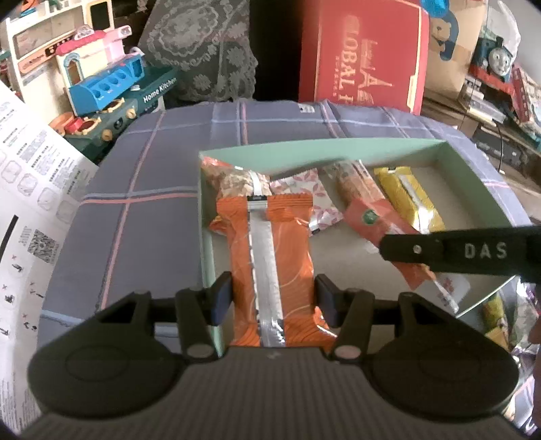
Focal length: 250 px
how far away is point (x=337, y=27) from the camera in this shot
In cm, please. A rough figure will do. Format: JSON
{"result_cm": 46}
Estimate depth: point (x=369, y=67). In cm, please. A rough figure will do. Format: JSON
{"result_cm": 51}
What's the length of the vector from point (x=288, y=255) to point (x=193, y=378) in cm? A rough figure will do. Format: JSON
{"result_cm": 10}
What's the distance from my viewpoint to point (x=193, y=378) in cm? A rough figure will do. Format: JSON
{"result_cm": 5}
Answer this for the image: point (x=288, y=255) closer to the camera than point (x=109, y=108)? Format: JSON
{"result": true}
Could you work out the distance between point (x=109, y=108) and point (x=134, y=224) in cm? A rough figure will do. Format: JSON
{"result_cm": 50}
